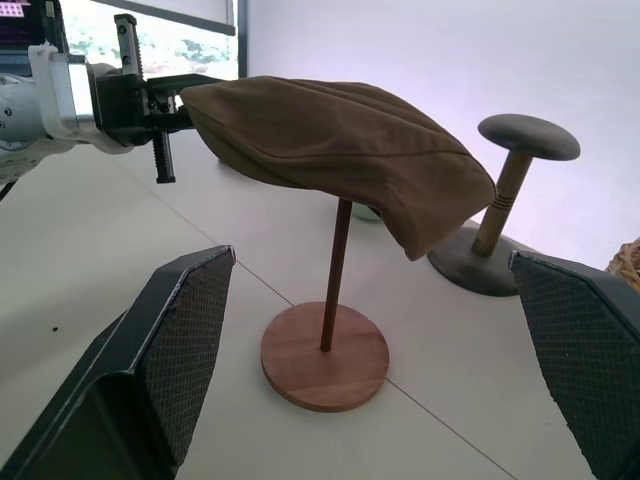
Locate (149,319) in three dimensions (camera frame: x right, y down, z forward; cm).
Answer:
(-2.7, 1.3, 6.5)

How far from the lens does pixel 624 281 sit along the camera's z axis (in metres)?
0.073

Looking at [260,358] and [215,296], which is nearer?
[215,296]

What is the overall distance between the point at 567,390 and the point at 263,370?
34.8 centimetres

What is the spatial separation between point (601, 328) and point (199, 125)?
0.785 feet

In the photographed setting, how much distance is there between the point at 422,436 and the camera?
1.161 feet

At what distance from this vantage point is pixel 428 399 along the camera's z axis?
0.385 metres

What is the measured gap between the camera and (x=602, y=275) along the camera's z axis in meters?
0.075

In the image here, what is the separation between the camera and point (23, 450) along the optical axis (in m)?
0.051

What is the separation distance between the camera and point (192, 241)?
55.7 centimetres

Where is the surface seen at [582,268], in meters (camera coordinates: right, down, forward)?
(0.055, 0.006, 0.080)

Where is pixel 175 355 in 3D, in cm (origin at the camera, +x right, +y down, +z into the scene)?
(-2.4, 2.0, 6.8)

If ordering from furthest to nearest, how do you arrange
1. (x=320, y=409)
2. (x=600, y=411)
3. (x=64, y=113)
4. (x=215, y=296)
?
1. (x=320, y=409)
2. (x=64, y=113)
3. (x=215, y=296)
4. (x=600, y=411)

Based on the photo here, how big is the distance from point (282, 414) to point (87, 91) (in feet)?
1.014

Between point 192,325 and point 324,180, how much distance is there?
0.177m

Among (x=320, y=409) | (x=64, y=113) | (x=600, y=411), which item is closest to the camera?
(x=600, y=411)

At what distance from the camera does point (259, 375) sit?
15.55 inches

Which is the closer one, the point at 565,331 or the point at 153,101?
the point at 565,331

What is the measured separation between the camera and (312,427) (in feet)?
1.166

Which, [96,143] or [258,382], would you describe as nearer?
[96,143]

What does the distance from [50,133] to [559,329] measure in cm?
32.6

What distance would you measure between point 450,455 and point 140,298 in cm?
35.6

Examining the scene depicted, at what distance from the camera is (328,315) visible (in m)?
0.383
